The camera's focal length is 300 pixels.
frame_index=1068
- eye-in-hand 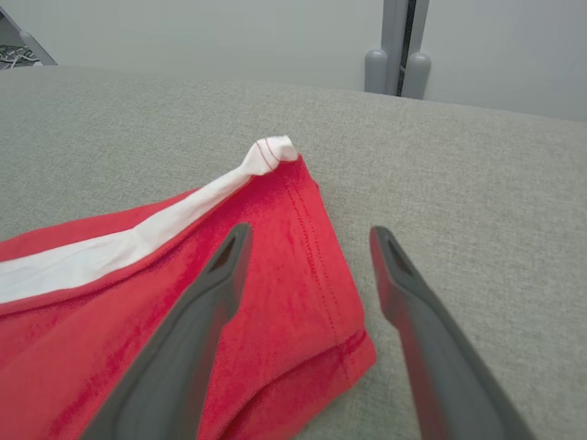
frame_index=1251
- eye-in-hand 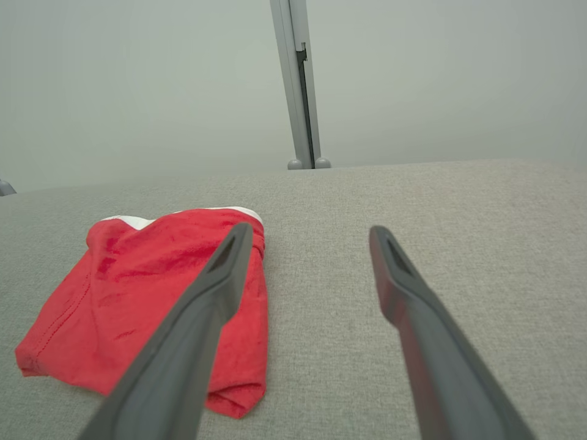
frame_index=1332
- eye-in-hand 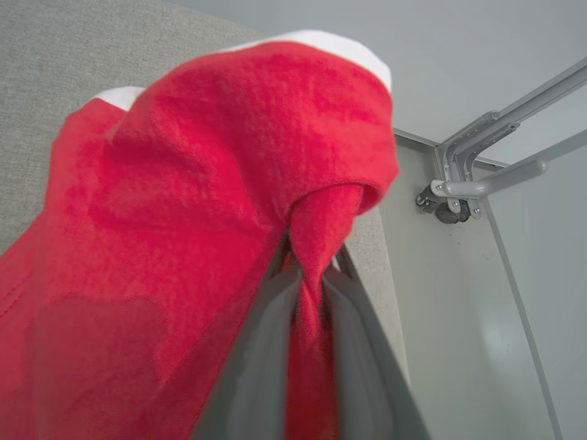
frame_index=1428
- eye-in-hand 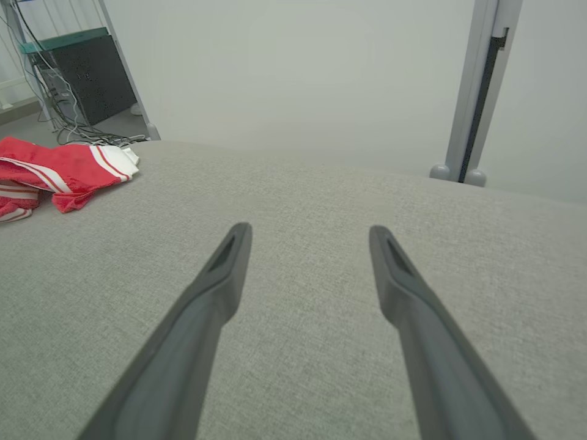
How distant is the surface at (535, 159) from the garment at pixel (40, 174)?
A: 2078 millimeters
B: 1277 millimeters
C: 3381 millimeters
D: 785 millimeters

D: 785 millimeters

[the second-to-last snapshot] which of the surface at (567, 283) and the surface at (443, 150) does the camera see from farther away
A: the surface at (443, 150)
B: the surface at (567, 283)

A: the surface at (443, 150)

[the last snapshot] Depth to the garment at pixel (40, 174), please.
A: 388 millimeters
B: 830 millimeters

A: 388 millimeters

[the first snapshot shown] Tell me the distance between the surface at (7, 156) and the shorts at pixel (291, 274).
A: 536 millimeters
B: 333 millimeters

B: 333 millimeters

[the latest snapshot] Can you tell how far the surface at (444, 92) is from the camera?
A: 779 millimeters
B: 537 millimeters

B: 537 millimeters

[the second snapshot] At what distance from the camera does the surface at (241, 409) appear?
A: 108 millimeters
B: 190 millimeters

B: 190 millimeters

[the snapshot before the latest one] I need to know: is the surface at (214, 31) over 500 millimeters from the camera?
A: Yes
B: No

B: No

